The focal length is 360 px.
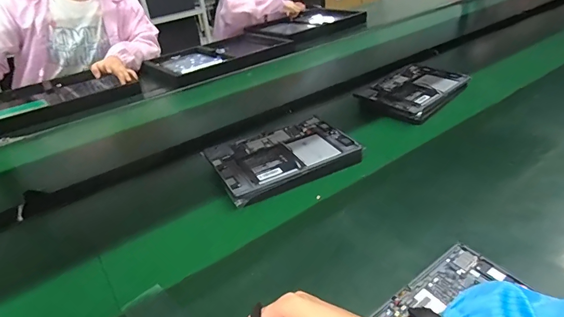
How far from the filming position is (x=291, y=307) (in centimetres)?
33.4

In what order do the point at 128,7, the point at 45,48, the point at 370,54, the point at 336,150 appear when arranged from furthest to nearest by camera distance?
the point at 370,54 → the point at 128,7 → the point at 45,48 → the point at 336,150

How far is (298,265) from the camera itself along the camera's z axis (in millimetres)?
483

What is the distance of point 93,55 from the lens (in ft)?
4.059

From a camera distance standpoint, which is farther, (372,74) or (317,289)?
(372,74)

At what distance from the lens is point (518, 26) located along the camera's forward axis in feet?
4.153

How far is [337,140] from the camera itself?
701 millimetres

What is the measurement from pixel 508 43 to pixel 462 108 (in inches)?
24.31

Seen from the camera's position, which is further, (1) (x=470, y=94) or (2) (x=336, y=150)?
(1) (x=470, y=94)

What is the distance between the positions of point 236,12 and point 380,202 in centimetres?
107.6

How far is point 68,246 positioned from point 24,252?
2.60 inches

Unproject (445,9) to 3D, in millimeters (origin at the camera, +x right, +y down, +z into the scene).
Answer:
(671, -613, 1500)

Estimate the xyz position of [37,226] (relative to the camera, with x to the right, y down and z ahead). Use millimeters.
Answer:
(-418, 116, 625)

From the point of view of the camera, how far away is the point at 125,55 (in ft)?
3.796

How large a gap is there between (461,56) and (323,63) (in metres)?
0.521

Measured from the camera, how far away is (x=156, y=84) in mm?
1221

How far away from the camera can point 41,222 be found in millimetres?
630

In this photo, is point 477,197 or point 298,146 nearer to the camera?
point 477,197

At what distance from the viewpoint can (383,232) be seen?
52.1 centimetres

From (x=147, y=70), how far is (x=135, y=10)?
0.264 m

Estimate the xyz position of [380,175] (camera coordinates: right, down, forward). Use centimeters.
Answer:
(16.4, 2.9, 60.4)

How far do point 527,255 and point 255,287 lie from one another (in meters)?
0.370

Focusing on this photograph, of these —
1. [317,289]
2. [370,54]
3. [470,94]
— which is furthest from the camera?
[370,54]
